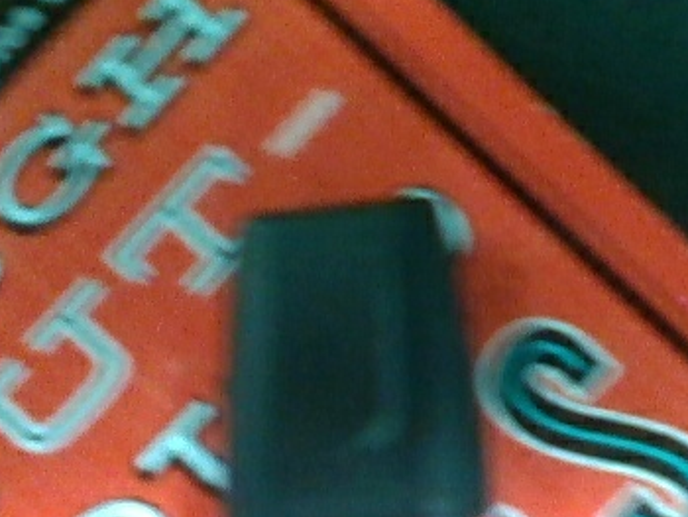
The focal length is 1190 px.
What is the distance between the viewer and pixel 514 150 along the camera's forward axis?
0.123 metres

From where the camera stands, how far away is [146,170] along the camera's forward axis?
0.127 m

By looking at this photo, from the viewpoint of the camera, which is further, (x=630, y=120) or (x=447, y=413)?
(x=630, y=120)

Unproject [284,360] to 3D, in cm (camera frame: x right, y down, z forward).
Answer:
(-0.6, 1.0, 11.1)

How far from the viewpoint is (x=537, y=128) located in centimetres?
12.3

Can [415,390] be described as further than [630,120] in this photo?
No

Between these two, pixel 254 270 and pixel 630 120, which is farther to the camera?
pixel 630 120

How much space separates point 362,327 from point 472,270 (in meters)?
0.018

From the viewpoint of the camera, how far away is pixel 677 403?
120 millimetres

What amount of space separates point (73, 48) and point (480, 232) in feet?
0.151

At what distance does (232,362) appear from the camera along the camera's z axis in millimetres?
114

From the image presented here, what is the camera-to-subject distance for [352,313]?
0.363ft

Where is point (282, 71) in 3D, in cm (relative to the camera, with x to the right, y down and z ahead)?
(-0.6, -1.9, 12.6)

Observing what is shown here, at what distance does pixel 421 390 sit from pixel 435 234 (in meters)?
0.015

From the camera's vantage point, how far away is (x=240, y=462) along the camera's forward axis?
11.1cm

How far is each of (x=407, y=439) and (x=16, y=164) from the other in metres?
0.051

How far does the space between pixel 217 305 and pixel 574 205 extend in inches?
1.52

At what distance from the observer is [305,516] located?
0.109 meters

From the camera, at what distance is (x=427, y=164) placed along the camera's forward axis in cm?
12.4

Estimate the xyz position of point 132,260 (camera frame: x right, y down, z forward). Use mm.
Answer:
(-22, 0, 127)
